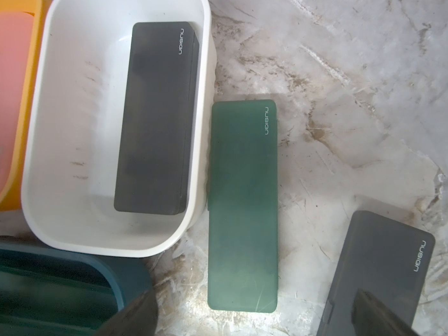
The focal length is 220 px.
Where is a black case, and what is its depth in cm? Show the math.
Pixel: (157, 116)
Edges: (149, 214), (167, 21)
Size in the image = √((167 - 149)² + (214 - 21)²) = 194 px
Real size ≈ 19.4 cm
Depth = focal length × real size / size in the image = 220 × 19.4 / 194 = 22.0 cm
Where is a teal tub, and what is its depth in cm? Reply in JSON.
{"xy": [95, 261], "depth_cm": 18.1}
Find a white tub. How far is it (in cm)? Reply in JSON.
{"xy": [36, 123], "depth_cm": 19.9}
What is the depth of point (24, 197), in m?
0.193
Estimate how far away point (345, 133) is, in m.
0.238
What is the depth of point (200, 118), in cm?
18.4
